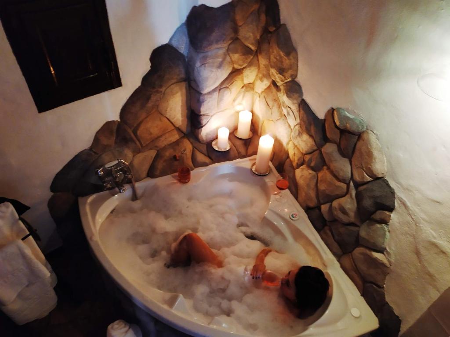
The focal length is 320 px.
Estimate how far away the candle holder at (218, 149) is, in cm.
217.0
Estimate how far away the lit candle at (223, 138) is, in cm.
211.5
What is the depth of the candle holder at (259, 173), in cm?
209.4
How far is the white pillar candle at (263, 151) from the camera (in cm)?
198.6
